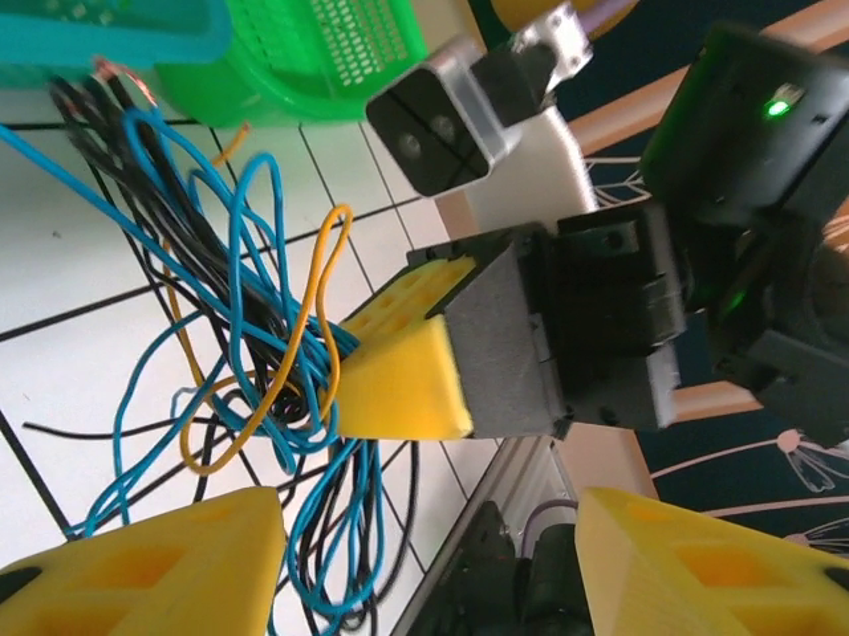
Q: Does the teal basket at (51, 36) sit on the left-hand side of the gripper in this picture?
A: yes
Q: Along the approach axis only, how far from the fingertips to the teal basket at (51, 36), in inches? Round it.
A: 6 inches
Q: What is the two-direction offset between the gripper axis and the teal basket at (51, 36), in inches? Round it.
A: left: 5 inches, then up: 3 inches
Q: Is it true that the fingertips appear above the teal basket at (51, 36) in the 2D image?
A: no
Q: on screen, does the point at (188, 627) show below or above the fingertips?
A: below
